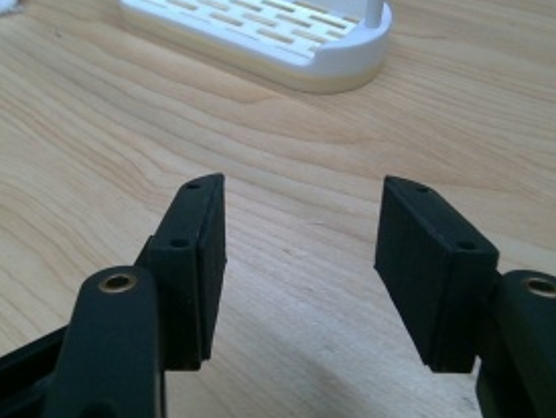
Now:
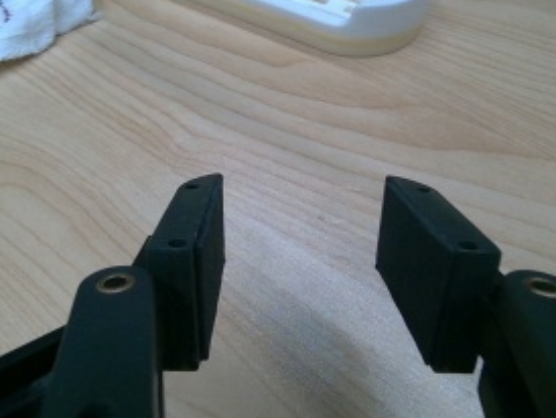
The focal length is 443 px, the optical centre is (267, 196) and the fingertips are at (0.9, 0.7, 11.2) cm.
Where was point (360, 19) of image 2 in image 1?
[324, 58]
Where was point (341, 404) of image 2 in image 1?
out of view
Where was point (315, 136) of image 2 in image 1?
[281, 171]
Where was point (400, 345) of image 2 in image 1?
[360, 373]
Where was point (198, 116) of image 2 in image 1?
[169, 152]
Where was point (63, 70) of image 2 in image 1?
[38, 108]
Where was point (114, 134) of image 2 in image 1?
[87, 171]
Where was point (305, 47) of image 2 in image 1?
[272, 84]
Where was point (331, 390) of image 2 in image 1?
out of view
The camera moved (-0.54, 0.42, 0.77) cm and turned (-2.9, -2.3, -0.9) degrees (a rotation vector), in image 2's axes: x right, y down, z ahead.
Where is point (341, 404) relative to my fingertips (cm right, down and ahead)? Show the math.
In image 1: out of view, so can't triangulate
Estimated depth ≈ 11.7 cm
Right of the camera = (x - centre x) · depth / focal length = (341 - 267) · 11.7 / 443 = 2.0 cm
Down from the camera = (y - centre y) · depth / focal length = (404 - 196) · 11.7 / 443 = 5.5 cm
From the fingertips = (right, down, depth) - fingertips = (2.0, 5.5, 11.7) - (0.9, 0.7, 11.2) = (1.1, 4.8, 0.5) cm
Would closing now pinch that exact spot? no
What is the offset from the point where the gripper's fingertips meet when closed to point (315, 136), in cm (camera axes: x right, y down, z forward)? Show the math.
In image 1: (281, 171)
Lens distortion: small
With the camera's turn undone = (281, 171) rotated by (2.9, 2.3, 0.9) degrees = (300, 149)
Parallax in x = 300 - 315 = -15 px
Pixels from centre = 300 - 267 = 33 px
Depth = (focal length · move right - pixels from centre · move ahead) / parallax = (443 · (-0.54) - 33 · 0.77) / (-15) = (-239.22 - 25.41) / (-15) = -264.63 / (-15) = 17.6 cm
Right of the camera = (x - centre x) · depth / focal length = (315 - 267) · 17.6 / 443 = 1.9 cm
Down from the camera = (y - centre y) · depth / focal length = (136 - 196) · 17.6 / 443 = -2.4 cm
From the fingertips = (right, down, depth) - fingertips = (1.9, -2.4, 17.6) - (0.9, 0.7, 11.2) = (1.0, -3.1, 6.4) cm
Would closing now pinch that exact spot? no
